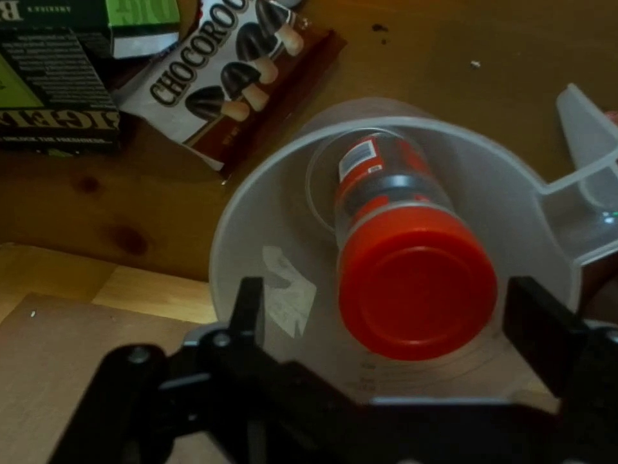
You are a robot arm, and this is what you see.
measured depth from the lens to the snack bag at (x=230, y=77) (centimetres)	23.4
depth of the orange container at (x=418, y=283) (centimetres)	14.0
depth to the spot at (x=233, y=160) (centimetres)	27.5
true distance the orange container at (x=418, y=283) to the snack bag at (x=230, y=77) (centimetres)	15.0
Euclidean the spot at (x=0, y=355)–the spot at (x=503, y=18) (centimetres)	30.6
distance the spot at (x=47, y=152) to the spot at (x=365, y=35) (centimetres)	19.1
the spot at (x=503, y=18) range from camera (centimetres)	24.7
